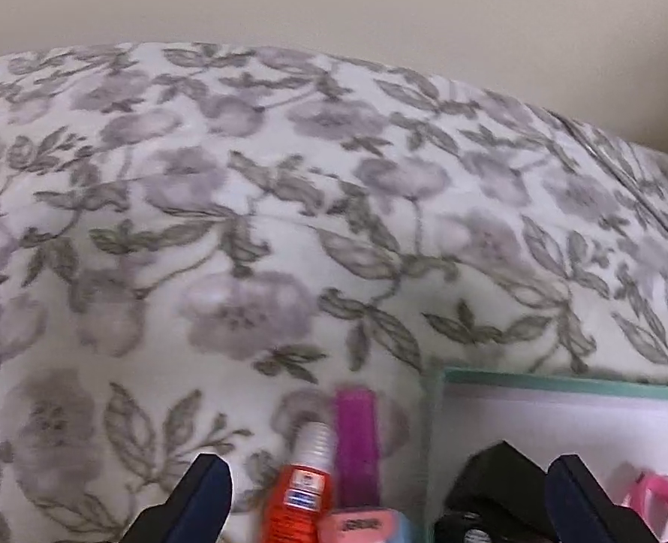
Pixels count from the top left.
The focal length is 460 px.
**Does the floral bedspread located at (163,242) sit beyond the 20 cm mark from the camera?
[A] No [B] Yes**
B

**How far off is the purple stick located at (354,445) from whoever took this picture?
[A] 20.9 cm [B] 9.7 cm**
A

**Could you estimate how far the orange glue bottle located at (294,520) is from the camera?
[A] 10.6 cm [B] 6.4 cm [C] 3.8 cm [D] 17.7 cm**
D

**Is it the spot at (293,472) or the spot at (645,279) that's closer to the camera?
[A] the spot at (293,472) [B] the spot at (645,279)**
A

